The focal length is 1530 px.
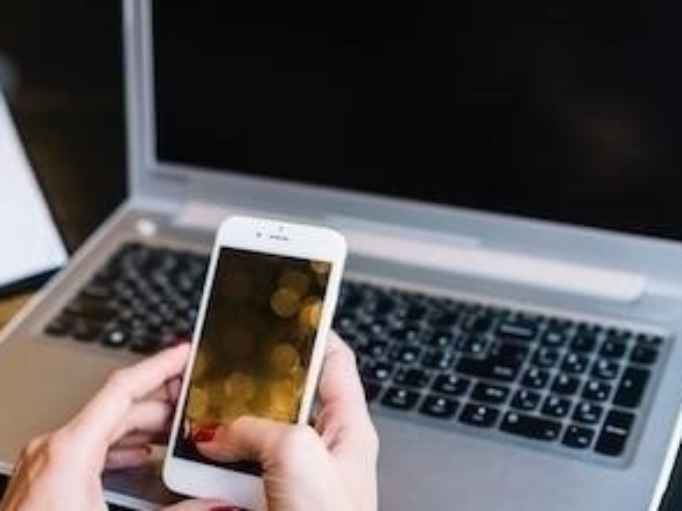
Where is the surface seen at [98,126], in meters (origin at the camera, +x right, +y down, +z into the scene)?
(-0.20, -0.11, 1.23)

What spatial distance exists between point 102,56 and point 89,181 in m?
0.24

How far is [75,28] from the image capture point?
1413mm

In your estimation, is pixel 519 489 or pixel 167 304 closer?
pixel 519 489

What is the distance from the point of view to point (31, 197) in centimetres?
109

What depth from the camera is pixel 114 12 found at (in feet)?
4.76

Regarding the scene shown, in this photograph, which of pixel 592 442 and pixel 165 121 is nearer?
pixel 592 442

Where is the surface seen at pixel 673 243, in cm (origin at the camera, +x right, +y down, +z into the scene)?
(20, -1, 94)

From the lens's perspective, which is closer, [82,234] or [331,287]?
[331,287]

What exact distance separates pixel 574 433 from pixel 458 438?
6 centimetres

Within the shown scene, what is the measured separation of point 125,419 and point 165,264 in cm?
22

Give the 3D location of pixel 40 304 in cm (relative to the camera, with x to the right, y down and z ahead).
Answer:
(-19, 3, 98)

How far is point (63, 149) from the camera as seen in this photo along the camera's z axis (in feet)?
3.93

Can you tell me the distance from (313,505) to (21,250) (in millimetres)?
396

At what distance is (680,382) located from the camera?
2.88ft

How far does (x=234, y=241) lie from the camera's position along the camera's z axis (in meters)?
0.84

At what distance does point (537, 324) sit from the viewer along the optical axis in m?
0.93

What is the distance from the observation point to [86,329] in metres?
0.96

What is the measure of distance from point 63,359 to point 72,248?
0.15m

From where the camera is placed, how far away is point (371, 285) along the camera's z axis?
0.98 m

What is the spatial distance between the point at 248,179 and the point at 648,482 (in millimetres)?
360
